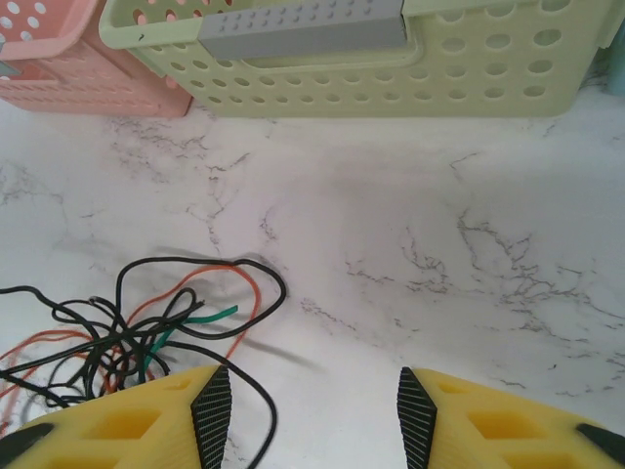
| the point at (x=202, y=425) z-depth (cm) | 7.4 |
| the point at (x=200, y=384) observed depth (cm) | 7.8 |
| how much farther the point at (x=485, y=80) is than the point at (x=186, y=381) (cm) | 7.2 |
